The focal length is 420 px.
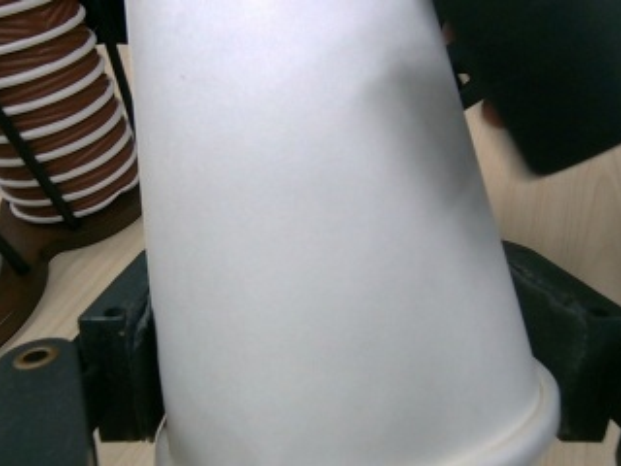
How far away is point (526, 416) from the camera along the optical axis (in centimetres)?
6.4

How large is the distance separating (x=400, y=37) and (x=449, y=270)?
36mm

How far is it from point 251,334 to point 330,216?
20 mm

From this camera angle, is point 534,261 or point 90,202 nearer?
point 534,261

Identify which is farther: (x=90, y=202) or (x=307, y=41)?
(x=90, y=202)

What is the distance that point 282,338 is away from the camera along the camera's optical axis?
0.057m

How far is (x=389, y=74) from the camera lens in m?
0.063

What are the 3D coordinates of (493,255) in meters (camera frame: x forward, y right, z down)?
(0.069, 0.029, 0.004)

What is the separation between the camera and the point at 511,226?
0.774 ft

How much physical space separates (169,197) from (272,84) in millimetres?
23

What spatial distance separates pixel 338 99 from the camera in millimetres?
60

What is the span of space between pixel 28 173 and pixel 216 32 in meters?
0.215

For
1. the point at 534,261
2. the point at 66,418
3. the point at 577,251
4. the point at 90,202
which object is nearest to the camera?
the point at 66,418

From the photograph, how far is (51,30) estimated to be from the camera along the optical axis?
0.195m

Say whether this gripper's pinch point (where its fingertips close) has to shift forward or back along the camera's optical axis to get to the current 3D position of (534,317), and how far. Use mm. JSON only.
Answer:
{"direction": "back", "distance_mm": 37}

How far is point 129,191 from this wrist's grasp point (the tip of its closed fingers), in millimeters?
198

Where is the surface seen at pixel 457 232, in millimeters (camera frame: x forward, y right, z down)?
(64, 22, 0)

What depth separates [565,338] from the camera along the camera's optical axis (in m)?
0.070

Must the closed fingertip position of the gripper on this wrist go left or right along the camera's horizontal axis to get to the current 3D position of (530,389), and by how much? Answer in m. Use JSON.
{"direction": "right", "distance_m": 0.028}

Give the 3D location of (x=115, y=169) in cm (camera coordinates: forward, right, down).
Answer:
(25.0, -11.8, -3.8)

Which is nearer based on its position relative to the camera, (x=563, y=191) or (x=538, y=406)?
(x=538, y=406)

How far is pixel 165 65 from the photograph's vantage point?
0.065 m

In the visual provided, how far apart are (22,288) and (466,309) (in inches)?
9.39

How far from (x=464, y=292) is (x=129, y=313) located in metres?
0.053

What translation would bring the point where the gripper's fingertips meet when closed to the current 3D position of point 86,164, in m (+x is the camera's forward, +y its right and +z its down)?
(0.120, -0.133, -0.047)

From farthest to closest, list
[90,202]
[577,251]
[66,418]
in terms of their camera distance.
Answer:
[90,202] > [577,251] > [66,418]

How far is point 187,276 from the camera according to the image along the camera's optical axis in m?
0.062
